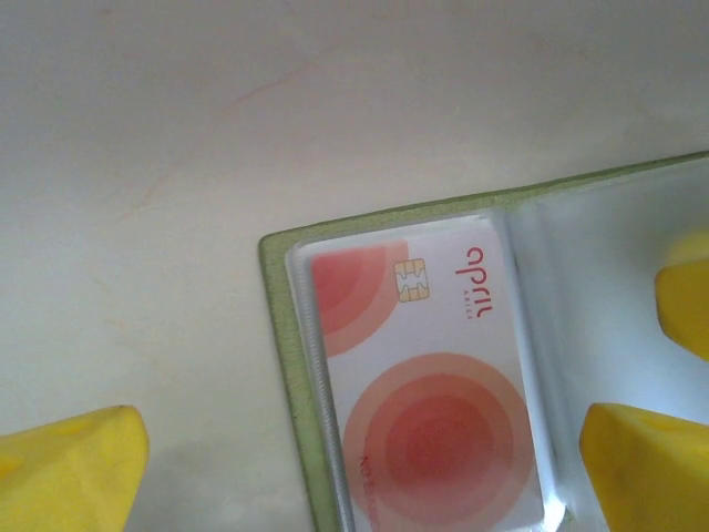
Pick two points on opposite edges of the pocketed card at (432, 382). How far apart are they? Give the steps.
Actual span ≈ 5.8 cm
Edges: (321, 402), (521, 367)
Span in the image = √((521 − 321)² + (402 − 367)²) = 203 px
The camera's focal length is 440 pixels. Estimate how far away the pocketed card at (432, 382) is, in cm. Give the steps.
Depth = focal length × actual span / span in the image = 440 × 5.8 / 203 = 12.6 cm
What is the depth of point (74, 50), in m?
0.125
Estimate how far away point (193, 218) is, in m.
0.127
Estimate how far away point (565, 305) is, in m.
0.131
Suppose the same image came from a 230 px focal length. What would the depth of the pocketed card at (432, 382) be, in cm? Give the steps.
Depth = focal length × actual span / span in the image = 230 × 5.8 / 203 = 6.6 cm
